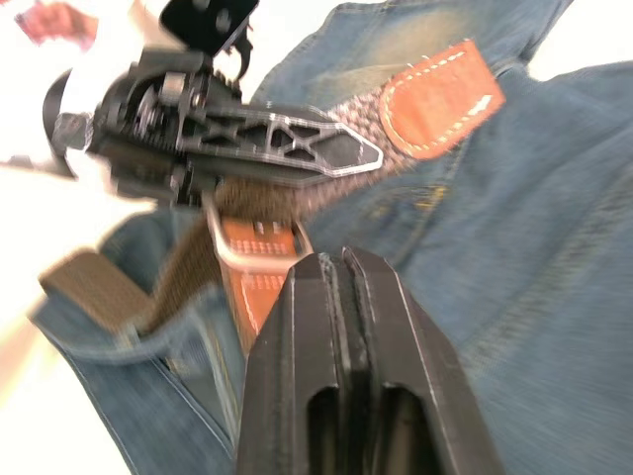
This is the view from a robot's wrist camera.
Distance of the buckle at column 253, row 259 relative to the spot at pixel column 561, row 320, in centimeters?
approximately 13.0 centimeters

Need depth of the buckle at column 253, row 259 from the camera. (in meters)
approximately 0.133 meters

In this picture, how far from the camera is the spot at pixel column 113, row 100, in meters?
approximately 0.141 meters

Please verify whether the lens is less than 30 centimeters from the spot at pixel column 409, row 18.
no

